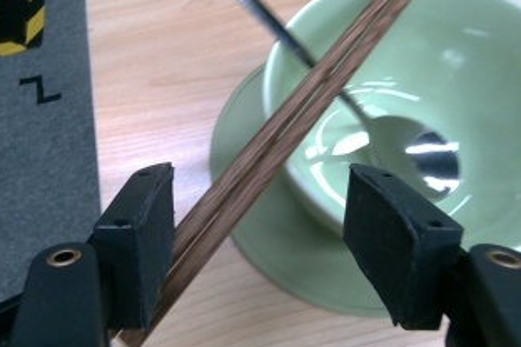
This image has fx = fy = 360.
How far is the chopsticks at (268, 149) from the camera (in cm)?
11.7
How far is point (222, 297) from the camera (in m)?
0.176
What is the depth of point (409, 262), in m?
0.071
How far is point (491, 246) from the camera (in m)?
0.069
